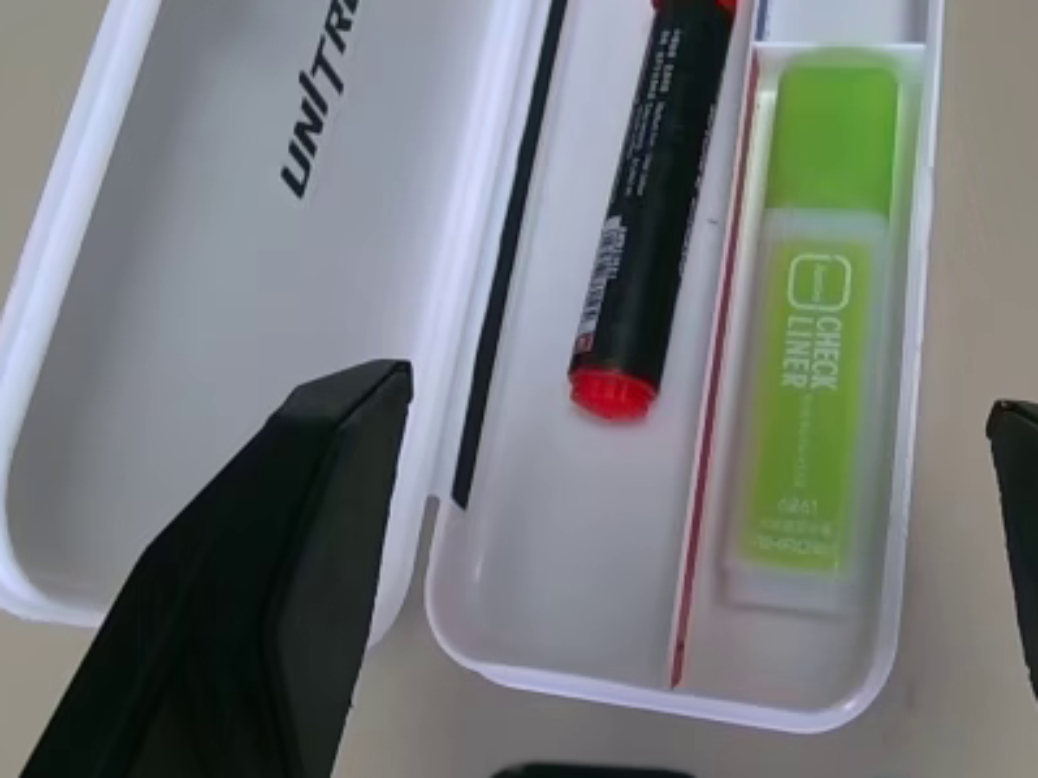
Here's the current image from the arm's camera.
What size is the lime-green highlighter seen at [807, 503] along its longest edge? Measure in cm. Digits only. 11.2
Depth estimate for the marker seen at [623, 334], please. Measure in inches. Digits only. 7.9
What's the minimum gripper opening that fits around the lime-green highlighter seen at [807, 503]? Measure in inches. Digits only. 1.0
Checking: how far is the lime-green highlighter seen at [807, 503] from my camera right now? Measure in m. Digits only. 0.188
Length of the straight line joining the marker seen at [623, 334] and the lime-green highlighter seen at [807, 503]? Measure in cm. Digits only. 4.8
